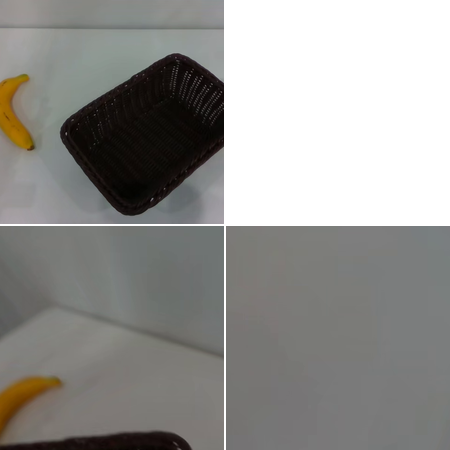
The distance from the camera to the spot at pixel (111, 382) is 62.2 centimeters.
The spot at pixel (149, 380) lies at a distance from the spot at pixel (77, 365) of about 17.2 centimeters.
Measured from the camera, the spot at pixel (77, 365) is 70.1 centimeters away.
